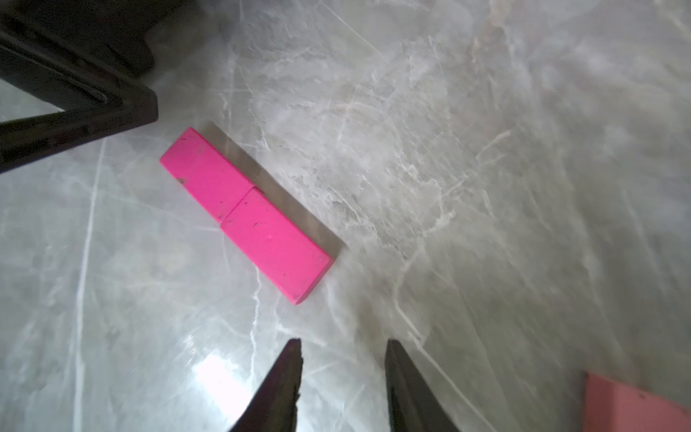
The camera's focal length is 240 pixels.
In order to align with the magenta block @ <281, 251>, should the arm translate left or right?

Left!

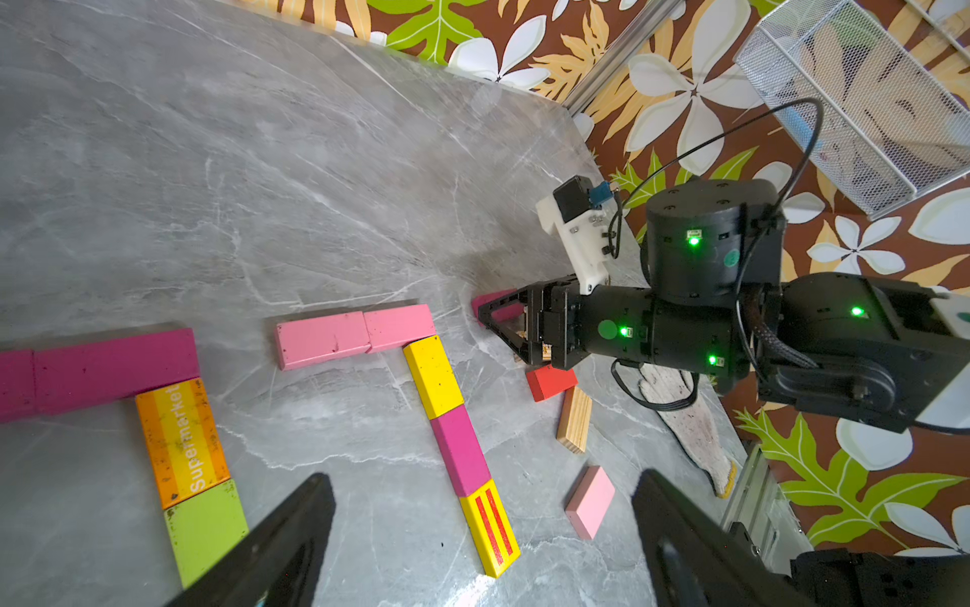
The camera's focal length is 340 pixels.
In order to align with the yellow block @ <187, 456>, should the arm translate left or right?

Left!

